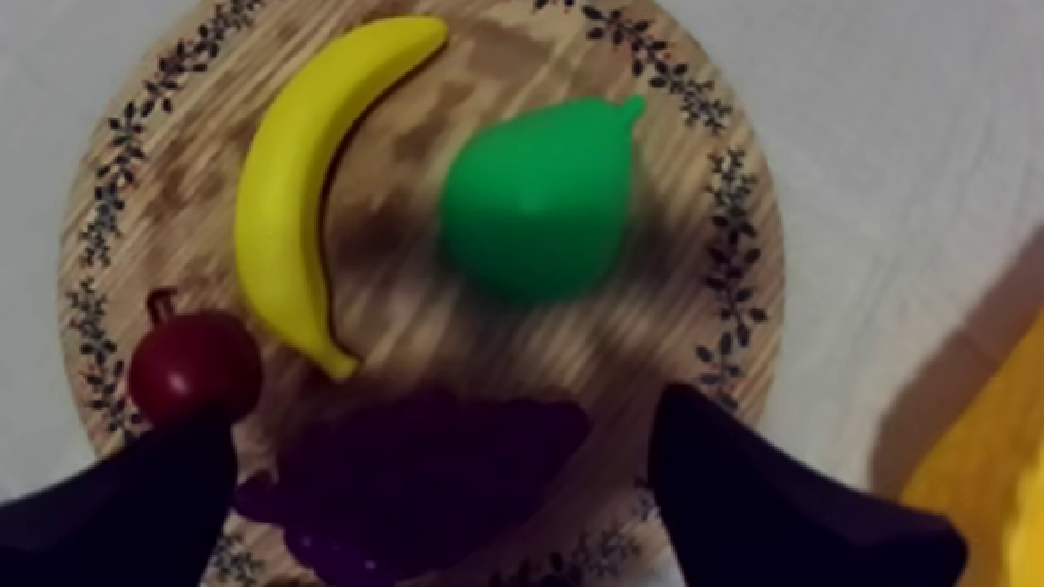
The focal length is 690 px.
The width of the pear is 66 millimetres.
The grapes appears at a camera distance of 219 millimetres.
The z-distance from the camera to the pear is 223 millimetres.
